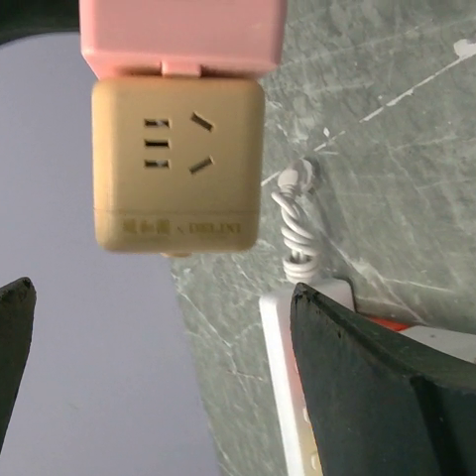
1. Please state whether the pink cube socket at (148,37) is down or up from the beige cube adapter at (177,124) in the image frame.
up
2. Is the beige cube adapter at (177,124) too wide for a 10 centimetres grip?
no
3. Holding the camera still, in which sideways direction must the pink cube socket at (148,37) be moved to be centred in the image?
right
